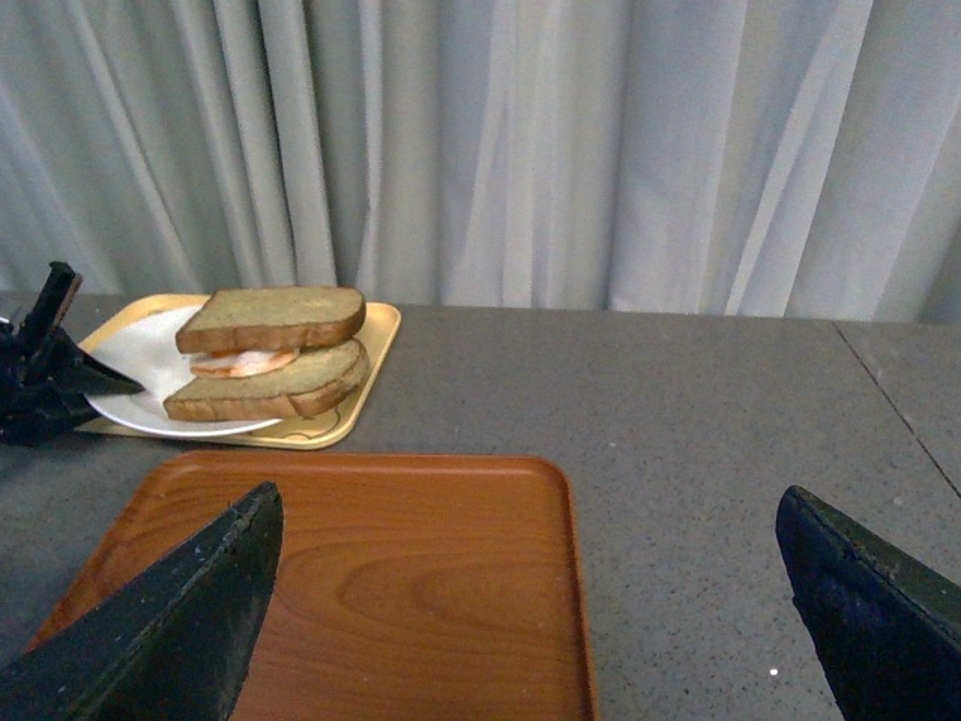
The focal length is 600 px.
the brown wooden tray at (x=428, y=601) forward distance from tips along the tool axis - 16.3 cm.
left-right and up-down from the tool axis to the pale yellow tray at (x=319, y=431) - Left: 14.1 cm and down: 22.0 cm.
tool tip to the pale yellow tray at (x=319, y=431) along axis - 32.0 cm.
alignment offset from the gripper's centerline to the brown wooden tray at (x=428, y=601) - Left: 4.0 cm and down: 23.0 cm.
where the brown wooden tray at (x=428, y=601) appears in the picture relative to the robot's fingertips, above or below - Below.
